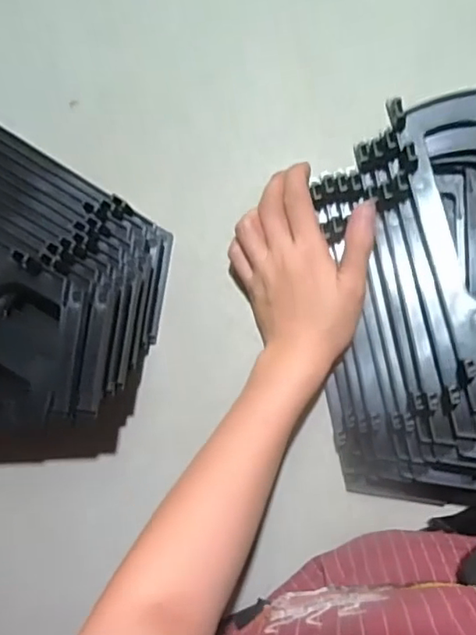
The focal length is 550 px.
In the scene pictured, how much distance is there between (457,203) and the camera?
1.531 feet

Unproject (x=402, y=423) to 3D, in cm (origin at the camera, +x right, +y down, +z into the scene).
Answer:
(13.1, 8.7, 42.3)

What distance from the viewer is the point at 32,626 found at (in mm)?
489

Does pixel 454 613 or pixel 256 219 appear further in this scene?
pixel 256 219

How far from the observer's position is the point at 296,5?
55.3 cm

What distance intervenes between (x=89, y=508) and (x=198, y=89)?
1.254ft

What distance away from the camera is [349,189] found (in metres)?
0.474

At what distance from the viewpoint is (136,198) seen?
21.06 inches

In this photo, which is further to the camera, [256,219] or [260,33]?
[260,33]

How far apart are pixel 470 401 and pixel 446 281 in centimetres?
9.2

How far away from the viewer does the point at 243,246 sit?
483 mm

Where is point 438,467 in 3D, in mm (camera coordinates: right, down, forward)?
(161, 121, 414)

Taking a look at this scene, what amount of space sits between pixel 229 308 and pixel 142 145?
0.160 metres

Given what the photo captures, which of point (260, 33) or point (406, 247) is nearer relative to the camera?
point (406, 247)

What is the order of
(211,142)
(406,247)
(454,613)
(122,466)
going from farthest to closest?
(211,142), (122,466), (406,247), (454,613)

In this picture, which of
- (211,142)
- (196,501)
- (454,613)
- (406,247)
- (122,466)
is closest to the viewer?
(454,613)

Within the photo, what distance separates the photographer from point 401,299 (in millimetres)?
442

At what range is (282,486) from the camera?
1.557 ft

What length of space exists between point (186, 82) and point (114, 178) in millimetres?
105

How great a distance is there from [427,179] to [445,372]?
144 millimetres

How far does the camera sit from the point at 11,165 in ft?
1.736

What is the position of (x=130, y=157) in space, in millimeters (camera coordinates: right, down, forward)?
(-88, -125, 546)

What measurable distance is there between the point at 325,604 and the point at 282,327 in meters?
0.232
